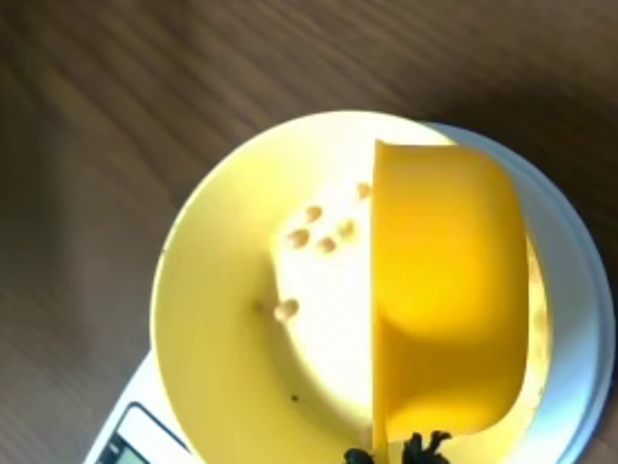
1. The spot at (105, 438) is less than 8.4 in from camera, true? Return a boolean.
False
2. Work out how far the spot at (188, 170) is from the camera's viewpoint. [inches]
~12.7 in
3. Kindly provide the distance between the spot at (39, 462) and the spot at (246, 208). [inches]
~7.2 in
4. Give the depth of the spot at (246, 208) relative to the camera. [inches]
~9.3 in
5. From where this photo was taken, how far away is the spot at (309, 10), in inches?
~12.2 in
6. How far is the spot at (139, 201) from where the picture was taken, in inches?
~13.0 in
